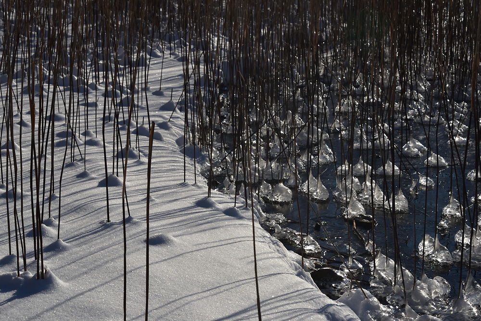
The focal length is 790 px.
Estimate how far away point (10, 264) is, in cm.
234.8
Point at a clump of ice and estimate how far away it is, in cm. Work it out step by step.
Pixel: (434, 251)
Endpoints: (420, 241), (452, 263)
Size in pixels = √((452 - 420)² + (263 - 241)²) = 39 px
True size ≈ 13.1 cm
Depth = focal length · true size / size in pixels = 790 · 13.1 / 39 = 265.4 cm
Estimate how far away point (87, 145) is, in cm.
336.2
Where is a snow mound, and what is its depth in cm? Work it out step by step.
Pixel: (147, 133)
Endpoints: (134, 129), (163, 138)
Size in pixels = √((163 - 134)² + (138 - 129)²) = 30 px
True size ≈ 13.8 cm
Depth = focal length · true size / size in pixels = 790 · 13.8 / 30 = 363.4 cm
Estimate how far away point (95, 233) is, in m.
2.57
